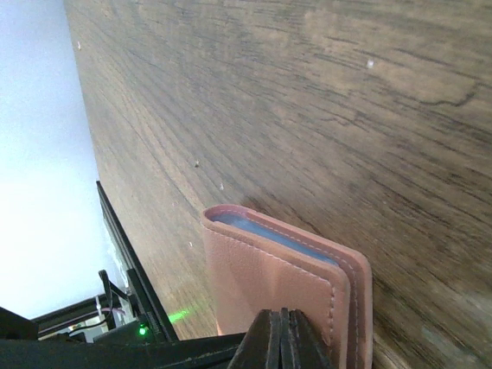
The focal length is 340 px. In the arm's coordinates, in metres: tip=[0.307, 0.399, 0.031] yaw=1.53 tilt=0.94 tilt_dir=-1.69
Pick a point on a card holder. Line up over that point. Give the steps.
Card holder: at (265, 263)
Spot straight below the gripper: (282, 327)
Gap right in the image ~ -0.011 m
Gap up in the image ~ 0.016 m
Image right, in the arm's axes = (cos(yaw), sin(yaw)) = (cos(1.53), sin(1.53)) = (0.041, 0.999)
Image up, in the arm's axes = (-sin(yaw), cos(yaw)) = (-0.999, 0.041)
Move = gap right * image right + gap up * image up = -0.011 * (0.041, 0.999) + 0.016 * (-0.999, 0.041) = (-0.016, -0.010) m
Target = tip + move = (0.307, 0.399) + (-0.016, -0.010) = (0.291, 0.389) m
Distance to move = sqrt((-0.016)**2 + (-0.010)**2) = 0.019 m
Already lined up (within 0.02 m)? 0.019 < 0.02, so yes
